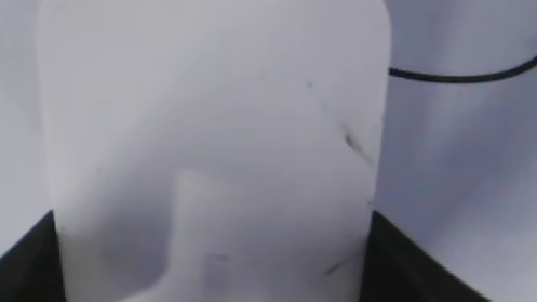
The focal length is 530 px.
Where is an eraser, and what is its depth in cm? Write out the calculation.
Pixel: (215, 163)
Endpoints: (49, 181), (374, 181)
Size in pixels = 374 - 49 = 325 px
Actual size ≈ 6.1 cm
Distance from the camera = focal length * actual size / size in pixels = 530 * 6.1 / 325 = 9.9 cm
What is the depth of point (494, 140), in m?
0.139
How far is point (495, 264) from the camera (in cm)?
15.2
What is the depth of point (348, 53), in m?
0.094
